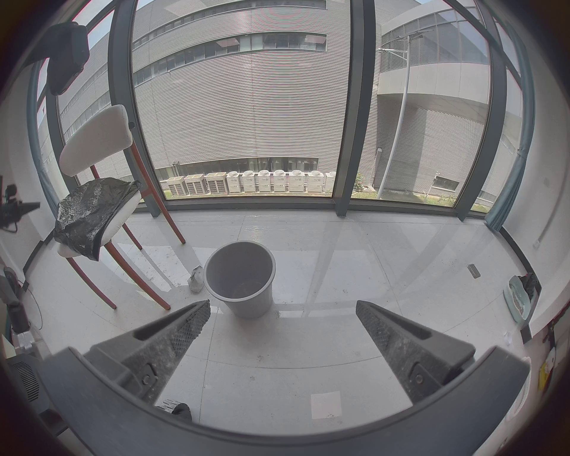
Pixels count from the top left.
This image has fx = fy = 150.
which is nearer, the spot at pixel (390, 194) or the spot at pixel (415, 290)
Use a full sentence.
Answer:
In the comparison between the spot at pixel (390, 194) and the spot at pixel (415, 290), the closer to the camera is the spot at pixel (415, 290).
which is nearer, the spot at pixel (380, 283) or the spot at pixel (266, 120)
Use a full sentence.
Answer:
In the comparison between the spot at pixel (380, 283) and the spot at pixel (266, 120), the closer to the camera is the spot at pixel (380, 283).
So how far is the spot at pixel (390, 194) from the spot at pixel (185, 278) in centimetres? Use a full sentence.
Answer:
The actual distance between the spot at pixel (390, 194) and the spot at pixel (185, 278) is close to 147.9 centimetres.
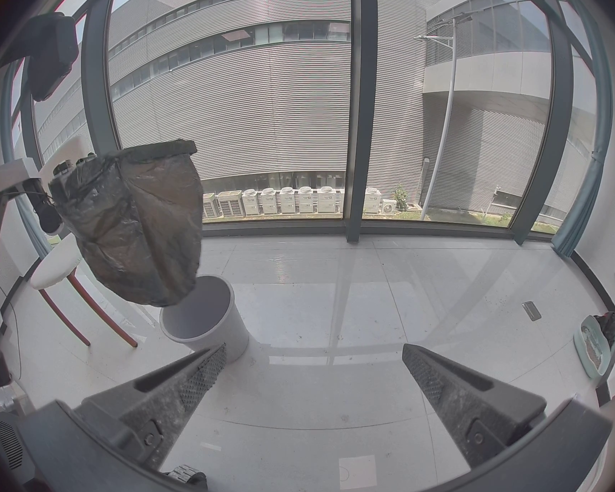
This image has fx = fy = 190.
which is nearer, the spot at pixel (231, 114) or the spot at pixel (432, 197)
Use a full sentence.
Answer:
In the comparison between the spot at pixel (231, 114) and the spot at pixel (432, 197), the closer to the camera is the spot at pixel (231, 114).
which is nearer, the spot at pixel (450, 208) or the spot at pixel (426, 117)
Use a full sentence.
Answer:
In the comparison between the spot at pixel (450, 208) and the spot at pixel (426, 117), the closer to the camera is the spot at pixel (426, 117).
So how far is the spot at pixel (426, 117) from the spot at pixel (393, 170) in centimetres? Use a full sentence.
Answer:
The actual distance between the spot at pixel (426, 117) and the spot at pixel (393, 170) is close to 33.2 centimetres.
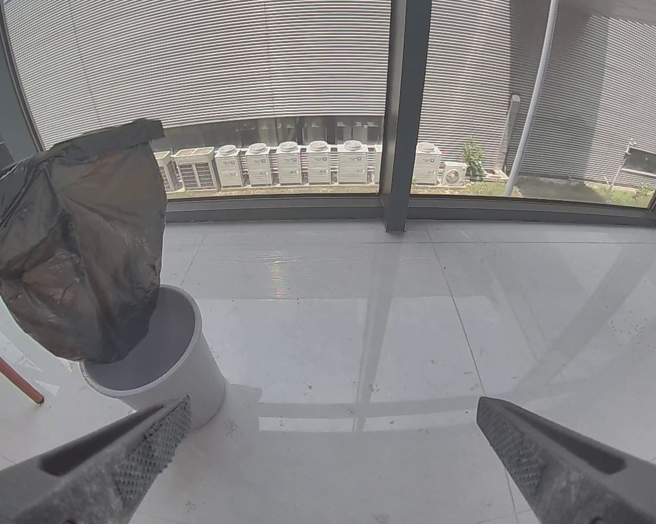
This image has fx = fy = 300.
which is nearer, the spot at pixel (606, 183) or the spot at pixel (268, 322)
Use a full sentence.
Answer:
In the comparison between the spot at pixel (606, 183) and the spot at pixel (268, 322), the closer to the camera is the spot at pixel (268, 322).
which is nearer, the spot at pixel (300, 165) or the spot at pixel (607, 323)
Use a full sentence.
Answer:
In the comparison between the spot at pixel (300, 165) and the spot at pixel (607, 323), the closer to the camera is the spot at pixel (607, 323).
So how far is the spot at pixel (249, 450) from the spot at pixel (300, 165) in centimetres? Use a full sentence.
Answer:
The actual distance between the spot at pixel (249, 450) and the spot at pixel (300, 165) is close to 88.4 centimetres.
